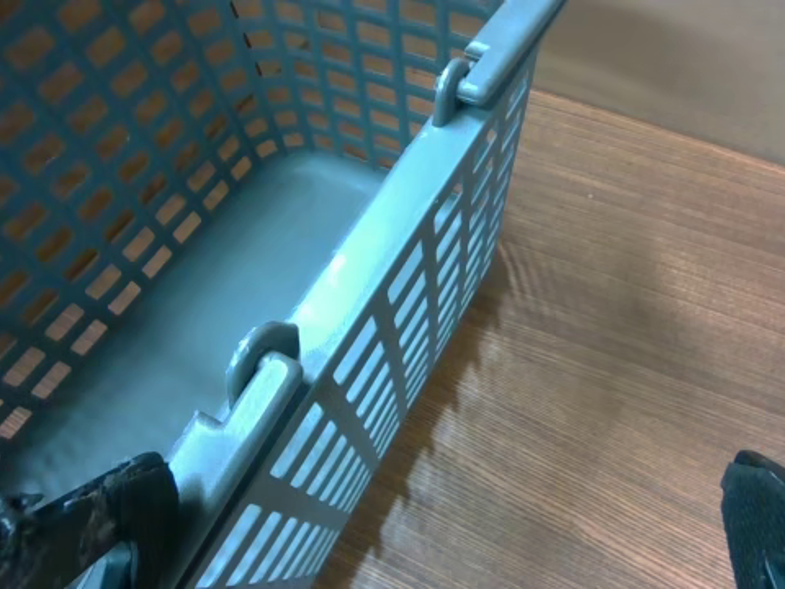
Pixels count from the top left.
Input: After going 20 centimeters forward, am I still short of the grey plastic lattice basket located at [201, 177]? (Y/N)
Output: Y
Input: how far left or right do the fingers have to go to be in line with the grey plastic lattice basket
Measure in cm. Roughly is fine.
Output: left 20
